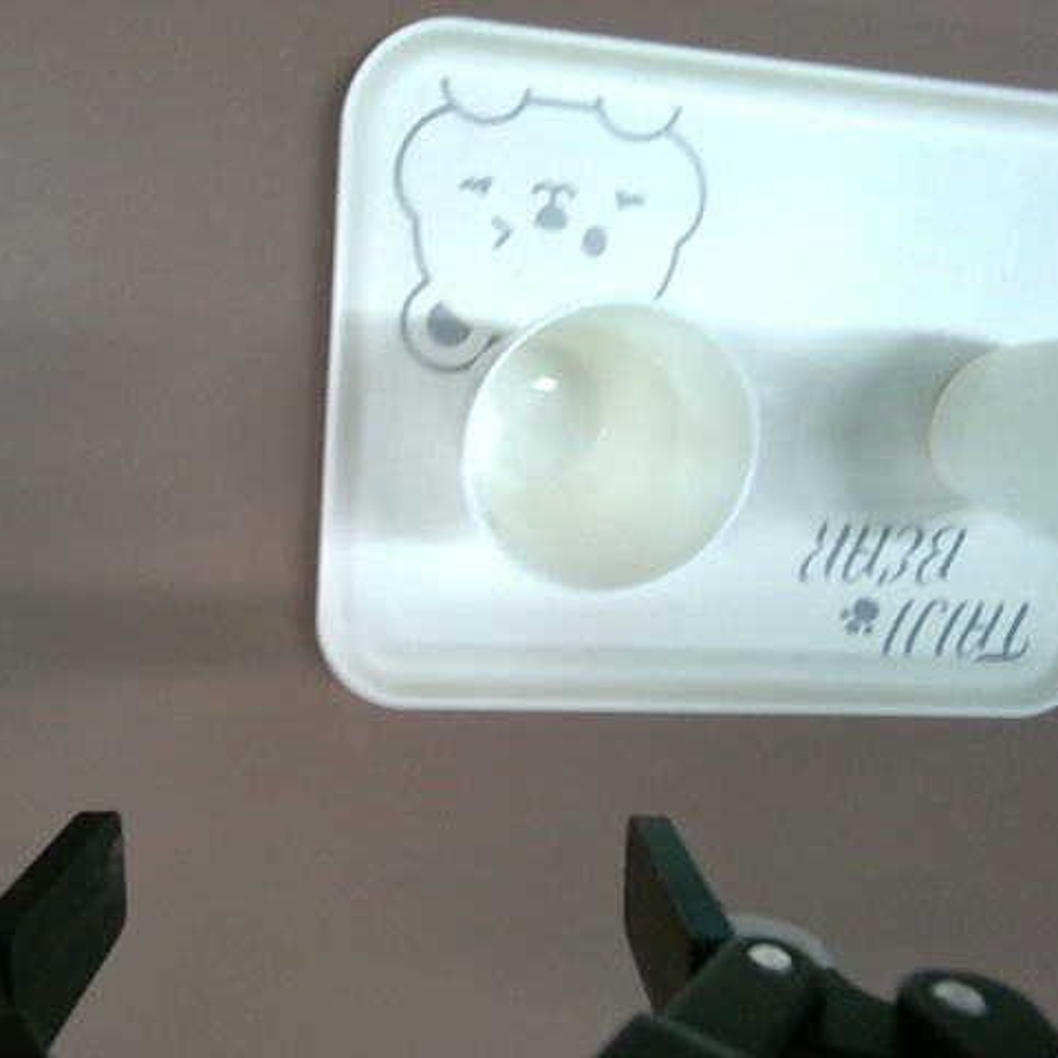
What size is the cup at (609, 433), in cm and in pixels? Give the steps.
Physical size ≈ 7.6 cm
Edges: (609, 303), (609, 587)
Size in the image = 587 − 303 = 284 px
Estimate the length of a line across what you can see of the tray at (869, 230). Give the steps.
Physical size ≈ 22.6 cm
Edges: (715, 711), (743, 57)
Size in the image = √((743 − 715)² + (711 − 57)²) = 655 px
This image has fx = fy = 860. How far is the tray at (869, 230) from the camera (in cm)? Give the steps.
Distance = focal length × physical size ÷ size in the image = 860 × 22.6 ÷ 655 = 29.7 cm
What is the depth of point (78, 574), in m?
0.29
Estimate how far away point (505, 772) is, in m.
0.33
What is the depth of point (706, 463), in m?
0.24
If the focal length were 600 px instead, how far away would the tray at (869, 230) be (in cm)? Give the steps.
Distance = focal length × physical size ÷ size in the image = 600 × 22.6 ÷ 655 = 20.7 cm
